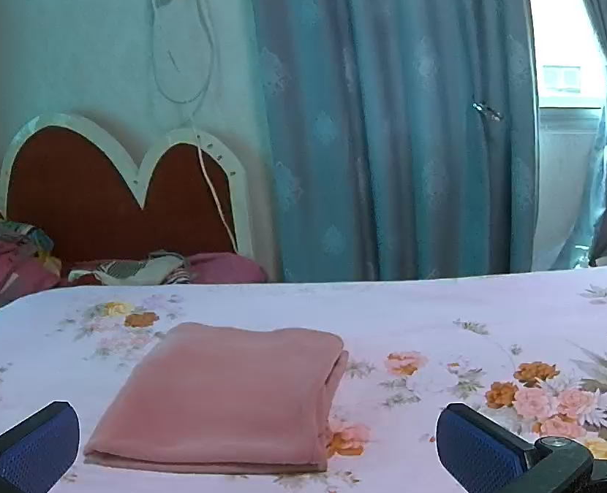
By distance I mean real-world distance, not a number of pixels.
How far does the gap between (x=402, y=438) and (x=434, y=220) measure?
1.248m

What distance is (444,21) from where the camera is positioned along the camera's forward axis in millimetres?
1520

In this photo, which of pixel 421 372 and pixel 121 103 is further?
pixel 121 103

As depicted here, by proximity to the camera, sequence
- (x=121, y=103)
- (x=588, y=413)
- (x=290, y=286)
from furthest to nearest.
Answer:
(x=121, y=103)
(x=290, y=286)
(x=588, y=413)

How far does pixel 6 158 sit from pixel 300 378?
188.3 cm

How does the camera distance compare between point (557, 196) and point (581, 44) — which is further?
point (557, 196)

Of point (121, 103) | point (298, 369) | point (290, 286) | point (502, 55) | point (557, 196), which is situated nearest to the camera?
point (298, 369)

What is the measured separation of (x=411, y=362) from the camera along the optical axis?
69.2 centimetres

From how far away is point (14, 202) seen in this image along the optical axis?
2020mm

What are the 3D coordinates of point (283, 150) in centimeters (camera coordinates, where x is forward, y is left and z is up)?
(174.3, 6.3, 31.1)

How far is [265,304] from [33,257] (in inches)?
50.97

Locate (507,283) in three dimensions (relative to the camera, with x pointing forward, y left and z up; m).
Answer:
(0.877, -0.345, -0.060)

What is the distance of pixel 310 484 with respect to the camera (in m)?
0.483

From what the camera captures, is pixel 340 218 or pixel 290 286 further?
pixel 340 218

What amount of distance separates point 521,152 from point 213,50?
3.500 ft

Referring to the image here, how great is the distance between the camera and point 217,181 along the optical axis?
1852 mm

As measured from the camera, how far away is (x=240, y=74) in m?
1.794

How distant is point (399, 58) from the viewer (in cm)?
160.1

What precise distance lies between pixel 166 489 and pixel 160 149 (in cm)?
154.6

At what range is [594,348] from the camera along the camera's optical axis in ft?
2.156

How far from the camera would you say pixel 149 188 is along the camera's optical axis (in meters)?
1.901

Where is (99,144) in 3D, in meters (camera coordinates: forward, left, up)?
(1.897, 0.749, 0.383)

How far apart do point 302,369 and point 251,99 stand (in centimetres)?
133.1
